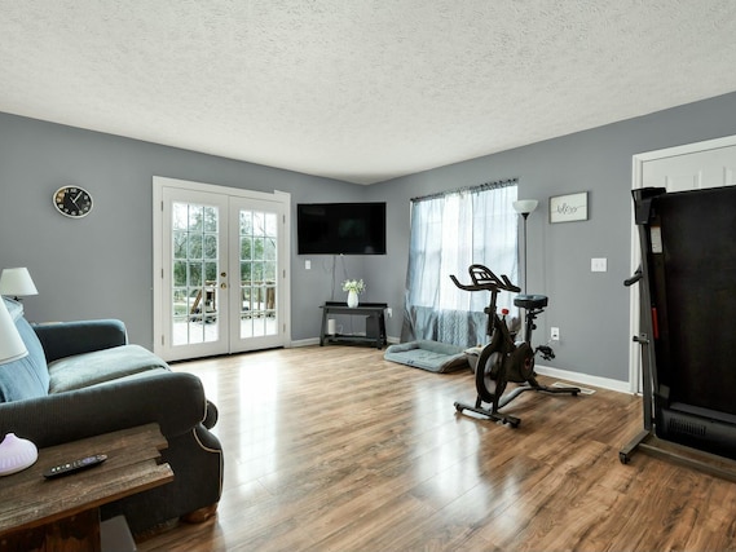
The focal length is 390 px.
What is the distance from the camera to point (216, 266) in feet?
15.4

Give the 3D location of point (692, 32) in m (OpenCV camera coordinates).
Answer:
(1.82, -1.37, 2.18)

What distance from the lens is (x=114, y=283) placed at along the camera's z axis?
13.1ft

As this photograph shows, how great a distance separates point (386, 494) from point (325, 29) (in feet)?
8.05

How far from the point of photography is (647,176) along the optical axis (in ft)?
10.9

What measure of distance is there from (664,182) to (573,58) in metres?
1.53

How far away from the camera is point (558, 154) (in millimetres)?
3902

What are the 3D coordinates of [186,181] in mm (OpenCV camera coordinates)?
(-2053, -1072, 4433)

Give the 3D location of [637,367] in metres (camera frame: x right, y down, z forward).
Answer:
(2.32, 0.79, 3.34)

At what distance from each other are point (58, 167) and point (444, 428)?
412 centimetres

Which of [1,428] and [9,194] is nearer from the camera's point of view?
[1,428]

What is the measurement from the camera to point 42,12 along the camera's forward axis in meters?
2.03

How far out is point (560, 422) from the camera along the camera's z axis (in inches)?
109

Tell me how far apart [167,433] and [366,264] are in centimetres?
477

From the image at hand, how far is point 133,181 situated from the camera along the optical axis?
409 centimetres

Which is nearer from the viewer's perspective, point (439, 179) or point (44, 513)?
point (44, 513)

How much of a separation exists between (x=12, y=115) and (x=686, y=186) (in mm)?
5721

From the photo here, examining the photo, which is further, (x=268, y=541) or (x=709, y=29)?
(x=709, y=29)

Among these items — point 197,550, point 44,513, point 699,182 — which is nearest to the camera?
point 44,513

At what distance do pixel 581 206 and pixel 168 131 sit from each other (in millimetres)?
4051

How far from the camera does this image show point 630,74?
2643mm

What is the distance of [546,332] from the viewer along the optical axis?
401cm

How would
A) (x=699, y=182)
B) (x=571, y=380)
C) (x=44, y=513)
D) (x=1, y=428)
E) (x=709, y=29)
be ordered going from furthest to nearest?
1. (x=571, y=380)
2. (x=699, y=182)
3. (x=709, y=29)
4. (x=1, y=428)
5. (x=44, y=513)
